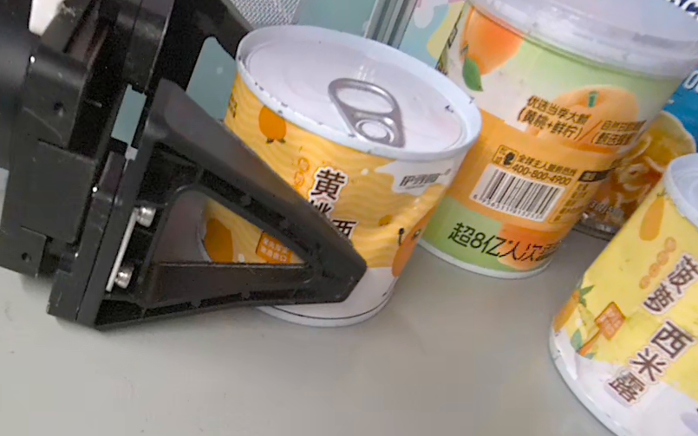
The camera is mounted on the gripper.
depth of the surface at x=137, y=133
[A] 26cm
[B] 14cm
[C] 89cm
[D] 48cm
[B]
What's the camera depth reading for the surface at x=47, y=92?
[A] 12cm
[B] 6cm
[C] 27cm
[A]
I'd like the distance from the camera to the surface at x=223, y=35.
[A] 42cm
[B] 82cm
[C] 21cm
[C]
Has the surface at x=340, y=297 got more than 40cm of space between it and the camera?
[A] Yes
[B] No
[B]
